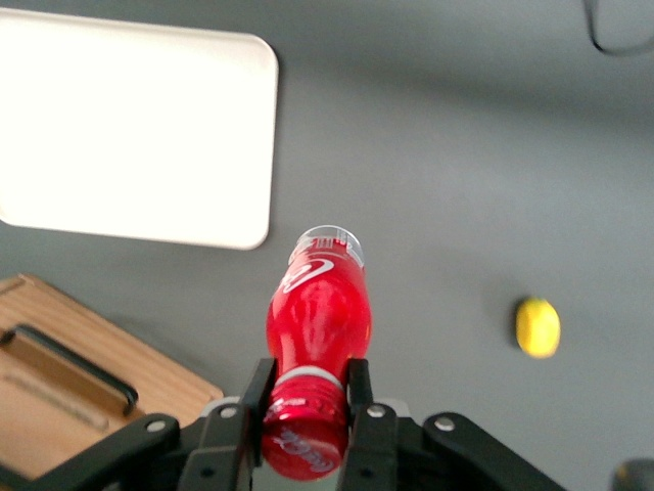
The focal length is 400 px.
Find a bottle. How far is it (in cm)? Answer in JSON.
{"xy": [319, 326], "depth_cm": 15.2}
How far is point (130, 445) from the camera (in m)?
0.095
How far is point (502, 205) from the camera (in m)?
0.535
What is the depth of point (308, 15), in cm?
47.5
